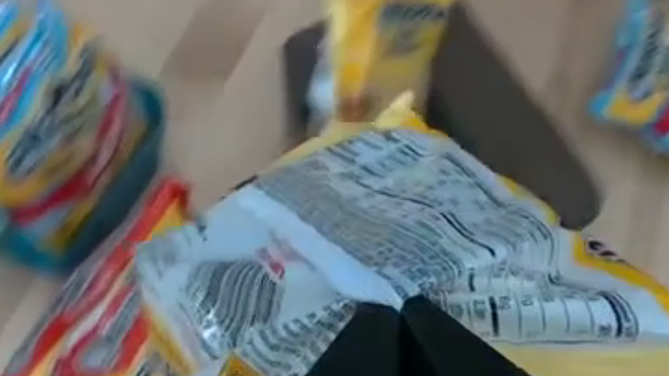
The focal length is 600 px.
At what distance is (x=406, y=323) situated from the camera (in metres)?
0.09

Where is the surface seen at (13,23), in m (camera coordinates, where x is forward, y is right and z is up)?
(0.343, -0.182, 0.094)

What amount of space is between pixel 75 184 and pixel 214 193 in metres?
0.11

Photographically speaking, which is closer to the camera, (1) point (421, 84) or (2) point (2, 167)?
(2) point (2, 167)

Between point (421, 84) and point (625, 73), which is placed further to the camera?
point (625, 73)

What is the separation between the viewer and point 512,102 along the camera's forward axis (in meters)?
0.41

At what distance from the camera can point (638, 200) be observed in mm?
475

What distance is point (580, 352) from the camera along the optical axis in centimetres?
11.8

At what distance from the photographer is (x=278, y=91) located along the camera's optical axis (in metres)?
0.46

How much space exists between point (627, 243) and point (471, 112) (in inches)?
6.48

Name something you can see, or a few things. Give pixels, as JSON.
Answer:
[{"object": "yellow Maruchan packet", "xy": [423, 258]}]

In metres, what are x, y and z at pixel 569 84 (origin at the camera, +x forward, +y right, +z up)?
(0.508, 0.199, 0.087)

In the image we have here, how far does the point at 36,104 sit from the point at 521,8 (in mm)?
409

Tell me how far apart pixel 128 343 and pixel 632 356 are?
18.3 centimetres

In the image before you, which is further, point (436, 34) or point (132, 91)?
point (436, 34)

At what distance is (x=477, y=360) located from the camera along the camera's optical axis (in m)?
0.08

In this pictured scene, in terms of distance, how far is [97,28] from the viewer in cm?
45.0

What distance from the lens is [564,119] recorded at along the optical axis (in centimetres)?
49.2
